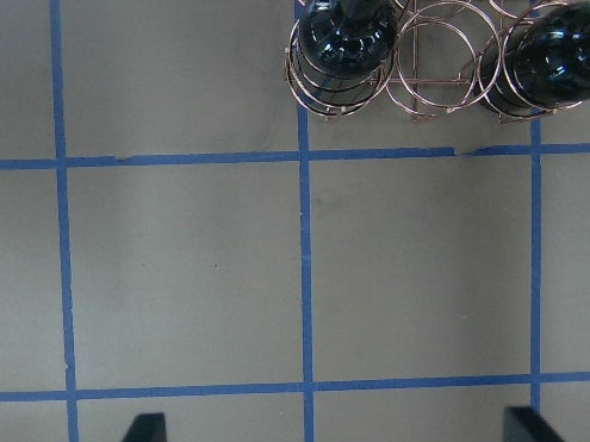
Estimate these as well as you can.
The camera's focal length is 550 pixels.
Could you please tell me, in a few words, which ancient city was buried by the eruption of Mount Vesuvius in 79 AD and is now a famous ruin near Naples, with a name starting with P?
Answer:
Pompeii
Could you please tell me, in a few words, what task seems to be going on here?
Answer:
Possibly handling bottles in a wire rack
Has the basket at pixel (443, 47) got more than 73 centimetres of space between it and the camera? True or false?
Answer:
false
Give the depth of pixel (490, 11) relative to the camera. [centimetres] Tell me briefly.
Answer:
It's 54.9 centimetres away.
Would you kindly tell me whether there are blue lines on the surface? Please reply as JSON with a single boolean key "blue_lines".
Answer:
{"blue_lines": true}
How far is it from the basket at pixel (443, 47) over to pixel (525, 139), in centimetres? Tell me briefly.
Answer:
~12.5 centimetres
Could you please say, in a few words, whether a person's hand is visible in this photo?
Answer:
No, no hand is visible
